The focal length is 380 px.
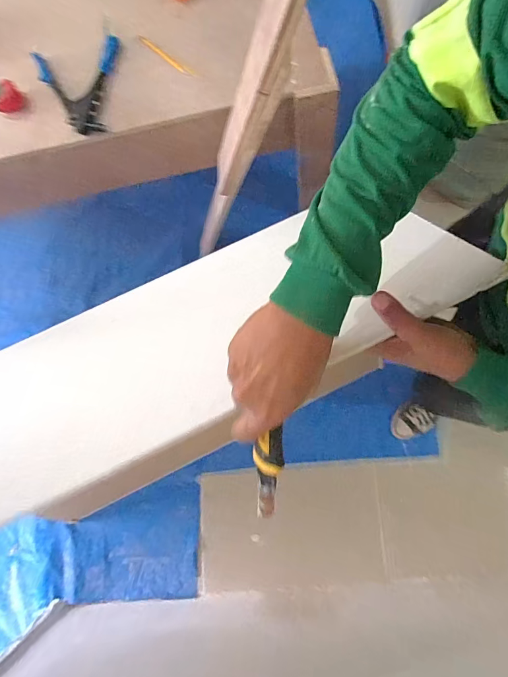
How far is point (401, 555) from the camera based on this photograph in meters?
1.45

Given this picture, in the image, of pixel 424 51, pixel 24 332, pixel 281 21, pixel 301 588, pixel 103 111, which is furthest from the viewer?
pixel 24 332

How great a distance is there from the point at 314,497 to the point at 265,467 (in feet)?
4.25

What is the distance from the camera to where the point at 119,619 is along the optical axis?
51.33 inches

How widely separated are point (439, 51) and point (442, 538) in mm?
1663

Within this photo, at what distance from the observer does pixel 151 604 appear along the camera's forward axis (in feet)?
4.48

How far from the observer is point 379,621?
1324 mm

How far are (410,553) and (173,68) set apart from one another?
1.72 m

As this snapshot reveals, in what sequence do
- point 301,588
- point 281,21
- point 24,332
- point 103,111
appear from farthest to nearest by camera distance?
1. point 24,332
2. point 301,588
3. point 103,111
4. point 281,21

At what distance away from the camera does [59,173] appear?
0.93 meters

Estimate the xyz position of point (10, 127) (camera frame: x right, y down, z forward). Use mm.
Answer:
(-549, -495, 860)

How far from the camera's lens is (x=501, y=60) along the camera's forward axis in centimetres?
20.7

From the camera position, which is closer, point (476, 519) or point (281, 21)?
point (281, 21)

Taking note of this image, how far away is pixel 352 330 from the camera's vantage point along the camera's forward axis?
1.386ft

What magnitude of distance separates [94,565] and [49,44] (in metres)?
1.54

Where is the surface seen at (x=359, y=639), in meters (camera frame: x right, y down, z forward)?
(0.343, 0.891, 1.282)

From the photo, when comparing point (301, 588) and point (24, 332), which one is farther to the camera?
point (24, 332)

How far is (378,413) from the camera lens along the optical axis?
53.60 inches

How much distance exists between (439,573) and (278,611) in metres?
0.59

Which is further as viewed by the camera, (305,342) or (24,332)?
(24,332)

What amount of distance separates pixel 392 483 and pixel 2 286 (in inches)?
70.54

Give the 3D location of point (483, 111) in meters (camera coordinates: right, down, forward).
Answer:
(0.178, -0.176, 0.244)

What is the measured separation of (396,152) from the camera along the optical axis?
0.895 feet
